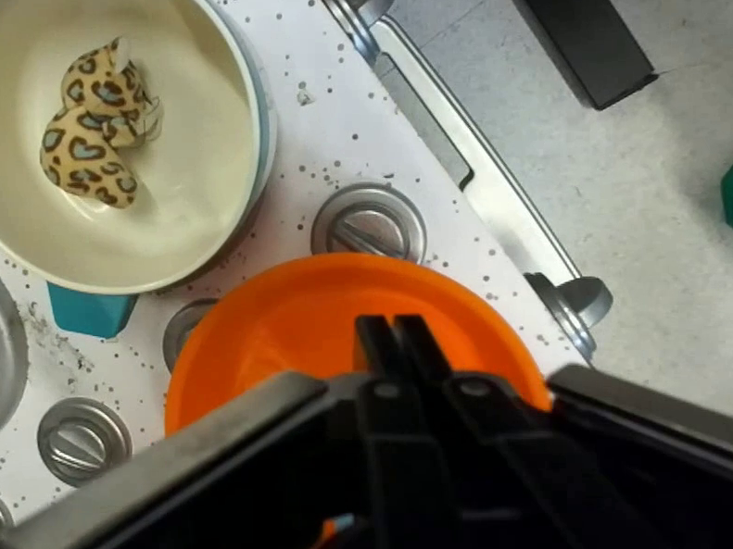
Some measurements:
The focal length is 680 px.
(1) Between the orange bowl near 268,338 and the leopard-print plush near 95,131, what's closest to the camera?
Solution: the leopard-print plush
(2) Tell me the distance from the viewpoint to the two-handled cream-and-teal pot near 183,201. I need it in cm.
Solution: 30.1 centimeters
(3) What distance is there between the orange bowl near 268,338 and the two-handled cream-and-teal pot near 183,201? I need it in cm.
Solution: 7.7 centimeters
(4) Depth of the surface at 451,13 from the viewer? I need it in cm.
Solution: 84.9 centimeters
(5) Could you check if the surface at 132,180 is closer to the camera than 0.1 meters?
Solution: no
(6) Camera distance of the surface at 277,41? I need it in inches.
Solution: 12.2 inches
